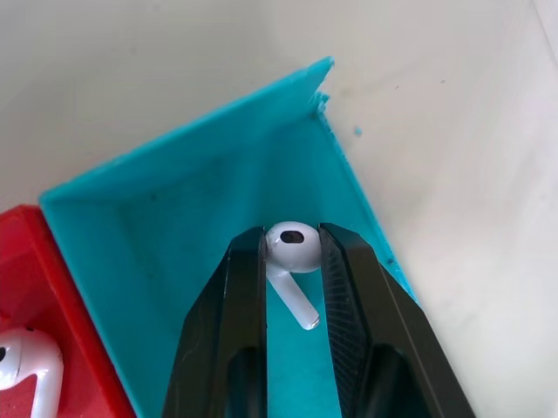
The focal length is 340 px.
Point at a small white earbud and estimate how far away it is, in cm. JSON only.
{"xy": [293, 241], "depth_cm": 9.4}
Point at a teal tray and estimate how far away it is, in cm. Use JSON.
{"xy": [144, 225], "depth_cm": 10.9}
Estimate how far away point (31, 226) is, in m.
0.082
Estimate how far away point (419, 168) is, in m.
0.116
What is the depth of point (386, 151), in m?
0.114
